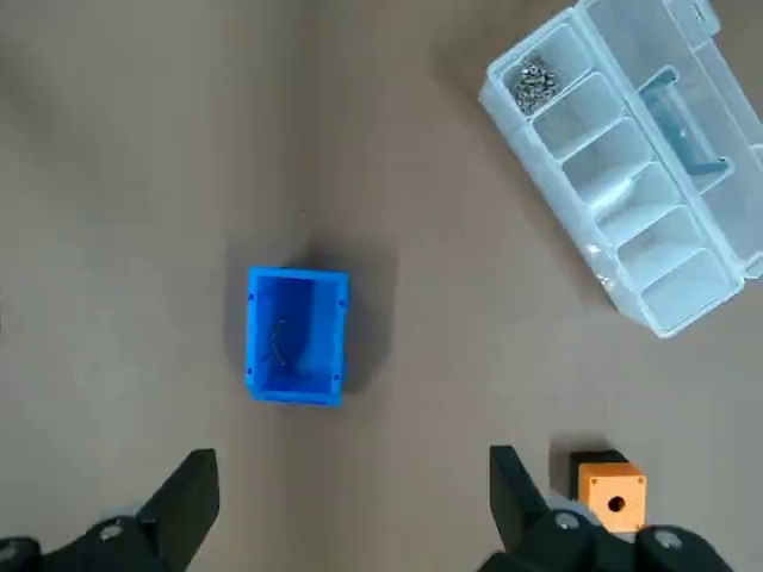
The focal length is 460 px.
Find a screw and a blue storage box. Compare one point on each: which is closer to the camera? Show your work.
Screw: pixel (565, 518), depth ≈ 9.5 cm
Blue storage box: pixel (298, 306), depth ≈ 60.7 cm
Comparison: 9.5 < 60.7
Answer: screw
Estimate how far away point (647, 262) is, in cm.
54.1
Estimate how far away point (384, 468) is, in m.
0.638
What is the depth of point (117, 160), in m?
0.586
